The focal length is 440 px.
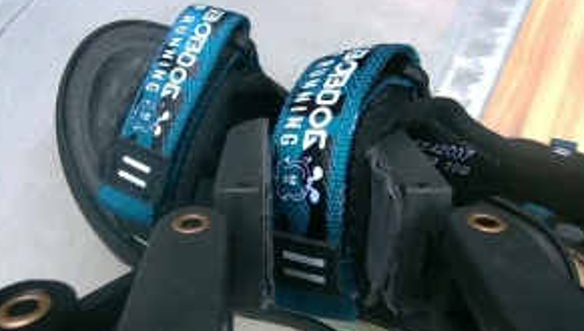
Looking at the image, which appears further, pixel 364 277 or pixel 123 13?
pixel 123 13

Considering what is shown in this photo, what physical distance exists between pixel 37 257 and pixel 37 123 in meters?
0.063

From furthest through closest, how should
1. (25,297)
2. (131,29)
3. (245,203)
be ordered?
(131,29) → (245,203) → (25,297)

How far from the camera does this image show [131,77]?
17.8 cm

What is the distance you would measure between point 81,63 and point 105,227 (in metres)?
0.071

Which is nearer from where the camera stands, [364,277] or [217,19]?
[364,277]

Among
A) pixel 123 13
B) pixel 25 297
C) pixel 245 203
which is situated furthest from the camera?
pixel 123 13

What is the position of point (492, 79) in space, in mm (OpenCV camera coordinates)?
(95, -41, 207)

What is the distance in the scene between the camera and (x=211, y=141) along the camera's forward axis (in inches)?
5.04

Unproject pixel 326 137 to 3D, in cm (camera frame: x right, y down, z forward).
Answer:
(0.7, -0.6, 9.5)

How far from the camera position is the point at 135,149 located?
0.390ft

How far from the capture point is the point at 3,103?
8.10 inches

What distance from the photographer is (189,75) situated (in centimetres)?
11.6

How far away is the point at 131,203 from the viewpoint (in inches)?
4.84

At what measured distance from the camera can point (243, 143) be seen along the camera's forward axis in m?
0.101

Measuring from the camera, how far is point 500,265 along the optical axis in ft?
0.214

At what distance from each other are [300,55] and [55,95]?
0.120m

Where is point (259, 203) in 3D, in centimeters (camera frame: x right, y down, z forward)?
(-0.6, 0.7, 8.3)

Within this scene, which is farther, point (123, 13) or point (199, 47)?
point (123, 13)

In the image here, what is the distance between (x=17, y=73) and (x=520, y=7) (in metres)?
0.252

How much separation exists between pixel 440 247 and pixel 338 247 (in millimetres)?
22

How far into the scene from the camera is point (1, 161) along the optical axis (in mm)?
197
